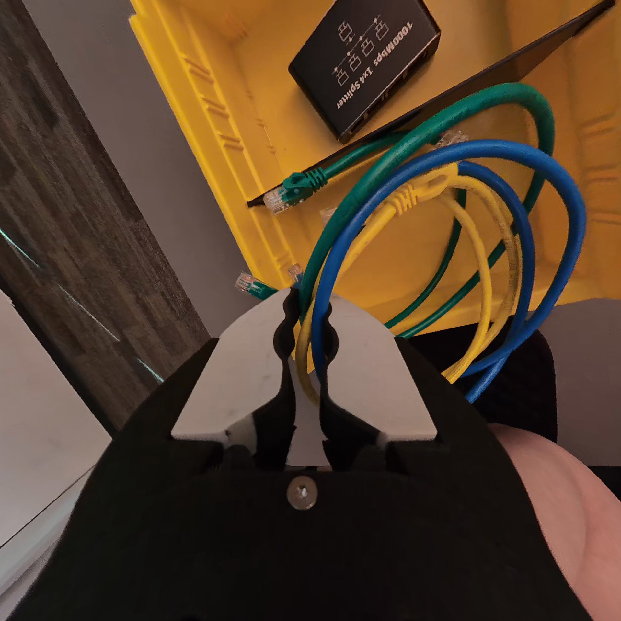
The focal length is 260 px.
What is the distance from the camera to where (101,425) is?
6.689 ft

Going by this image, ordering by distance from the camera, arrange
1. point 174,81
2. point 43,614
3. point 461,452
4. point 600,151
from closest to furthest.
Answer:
1. point 43,614
2. point 461,452
3. point 600,151
4. point 174,81

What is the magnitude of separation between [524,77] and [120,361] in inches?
84.27

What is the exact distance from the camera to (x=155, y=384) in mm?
1700

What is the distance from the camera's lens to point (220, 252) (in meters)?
0.31

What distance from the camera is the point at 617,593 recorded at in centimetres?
18.1

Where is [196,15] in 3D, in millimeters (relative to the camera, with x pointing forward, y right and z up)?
(188, -83, 212)

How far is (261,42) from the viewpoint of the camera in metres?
0.21

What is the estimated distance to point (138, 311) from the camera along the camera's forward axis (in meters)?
1.47

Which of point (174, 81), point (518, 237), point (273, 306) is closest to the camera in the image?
point (273, 306)

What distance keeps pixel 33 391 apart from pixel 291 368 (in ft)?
7.68

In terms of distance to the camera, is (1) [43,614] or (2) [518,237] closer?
(1) [43,614]

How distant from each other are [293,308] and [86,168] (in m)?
1.63

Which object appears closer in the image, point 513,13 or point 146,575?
point 146,575

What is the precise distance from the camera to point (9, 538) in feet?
4.94

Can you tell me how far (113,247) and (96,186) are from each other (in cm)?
28.5

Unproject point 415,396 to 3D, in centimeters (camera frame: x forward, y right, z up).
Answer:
(7.3, 2.9, -2.4)

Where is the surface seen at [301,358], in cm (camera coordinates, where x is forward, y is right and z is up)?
(13.2, -0.5, -2.5)

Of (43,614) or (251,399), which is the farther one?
(251,399)

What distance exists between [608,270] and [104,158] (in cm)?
161.3

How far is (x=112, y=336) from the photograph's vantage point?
1635 millimetres

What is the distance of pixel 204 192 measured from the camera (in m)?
0.28

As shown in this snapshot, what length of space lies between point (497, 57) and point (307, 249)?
190 mm
